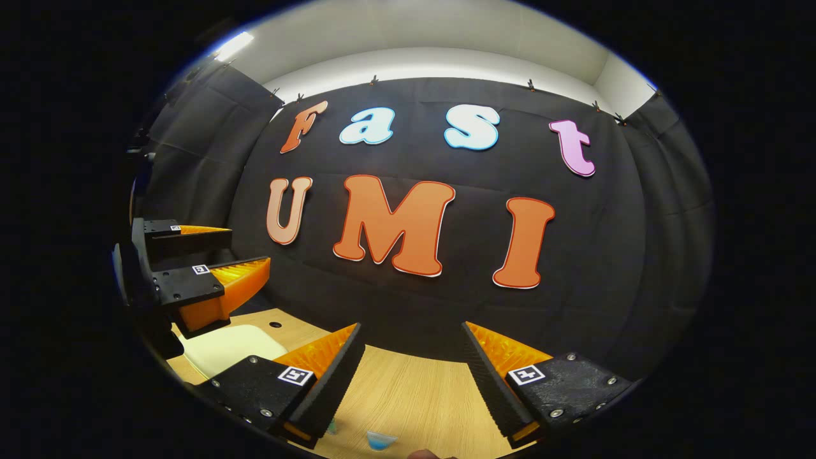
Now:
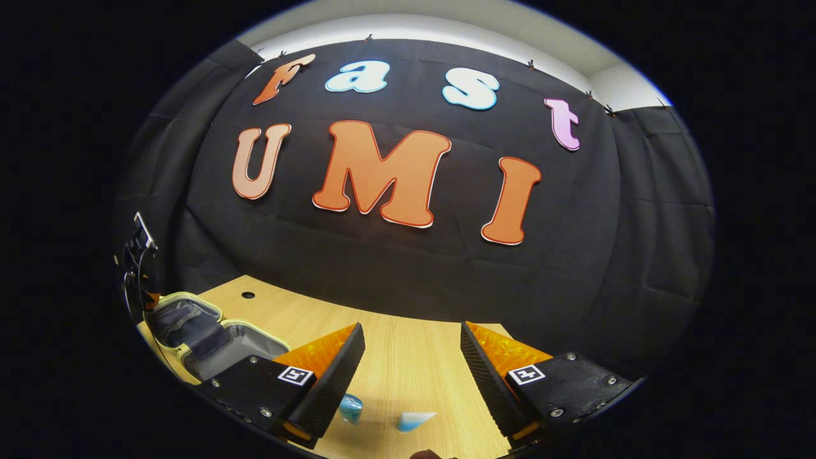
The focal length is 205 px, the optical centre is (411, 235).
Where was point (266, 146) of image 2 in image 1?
[293, 197]
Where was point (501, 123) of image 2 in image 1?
[506, 160]
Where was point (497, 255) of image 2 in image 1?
[513, 299]
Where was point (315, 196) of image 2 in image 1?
[335, 246]
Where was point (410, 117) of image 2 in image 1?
[416, 167]
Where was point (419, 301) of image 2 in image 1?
[434, 344]
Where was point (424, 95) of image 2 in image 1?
[428, 141]
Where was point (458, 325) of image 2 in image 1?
hidden
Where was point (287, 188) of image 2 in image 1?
[312, 237]
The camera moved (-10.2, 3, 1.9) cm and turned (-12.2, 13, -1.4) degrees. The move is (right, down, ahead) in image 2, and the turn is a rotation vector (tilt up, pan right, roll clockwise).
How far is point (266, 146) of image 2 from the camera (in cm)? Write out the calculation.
Same point in image 1: (293, 197)
Lens distortion: too large to triangulate
Estimated depth: about 49.4 cm
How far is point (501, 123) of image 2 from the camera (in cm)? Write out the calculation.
Same point in image 1: (506, 160)
Lens distortion: too large to triangulate
Estimated depth: about 47.9 cm
